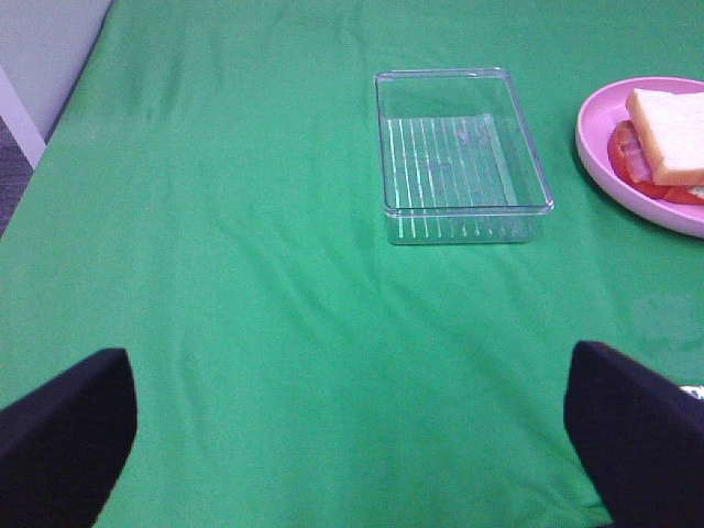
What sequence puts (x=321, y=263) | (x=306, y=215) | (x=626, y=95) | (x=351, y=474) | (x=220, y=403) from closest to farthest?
(x=351, y=474) → (x=220, y=403) → (x=321, y=263) → (x=306, y=215) → (x=626, y=95)

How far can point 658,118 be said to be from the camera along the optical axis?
50.4 centimetres

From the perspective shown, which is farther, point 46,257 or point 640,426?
point 46,257

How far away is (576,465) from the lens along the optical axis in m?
0.35

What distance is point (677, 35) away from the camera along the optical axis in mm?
672

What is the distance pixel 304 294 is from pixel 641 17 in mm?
591

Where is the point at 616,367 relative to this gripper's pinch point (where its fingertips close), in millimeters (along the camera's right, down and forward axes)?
(50, -8, -18)

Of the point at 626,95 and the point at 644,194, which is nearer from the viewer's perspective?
the point at 644,194

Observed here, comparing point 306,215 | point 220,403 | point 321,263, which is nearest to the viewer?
point 220,403

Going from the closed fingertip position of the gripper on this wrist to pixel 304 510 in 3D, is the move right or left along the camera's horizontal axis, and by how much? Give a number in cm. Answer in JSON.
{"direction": "left", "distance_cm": 2.8}

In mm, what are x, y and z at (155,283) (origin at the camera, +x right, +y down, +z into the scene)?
(-156, 35, 439)

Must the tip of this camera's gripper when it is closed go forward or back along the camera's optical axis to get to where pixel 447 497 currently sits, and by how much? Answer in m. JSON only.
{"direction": "forward", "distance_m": 0.214}

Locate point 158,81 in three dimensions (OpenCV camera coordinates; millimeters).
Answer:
(-215, -178, 616)

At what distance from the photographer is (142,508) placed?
33.2 centimetres

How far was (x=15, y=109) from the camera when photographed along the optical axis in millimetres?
526

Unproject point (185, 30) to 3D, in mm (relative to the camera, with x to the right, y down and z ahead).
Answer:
(-206, -263, 686)

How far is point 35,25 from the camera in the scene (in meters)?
0.55

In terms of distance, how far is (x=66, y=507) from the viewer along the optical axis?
94 mm

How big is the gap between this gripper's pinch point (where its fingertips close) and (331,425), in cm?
26.0

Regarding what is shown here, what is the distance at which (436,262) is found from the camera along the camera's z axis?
1.479 feet

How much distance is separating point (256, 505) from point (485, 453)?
14.7cm

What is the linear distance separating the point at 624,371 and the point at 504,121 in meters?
0.47

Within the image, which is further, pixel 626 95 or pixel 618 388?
pixel 626 95

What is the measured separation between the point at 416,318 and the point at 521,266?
10.3cm

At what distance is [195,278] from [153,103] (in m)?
0.25

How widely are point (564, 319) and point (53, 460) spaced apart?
38.9 cm

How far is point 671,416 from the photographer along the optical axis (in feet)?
0.29
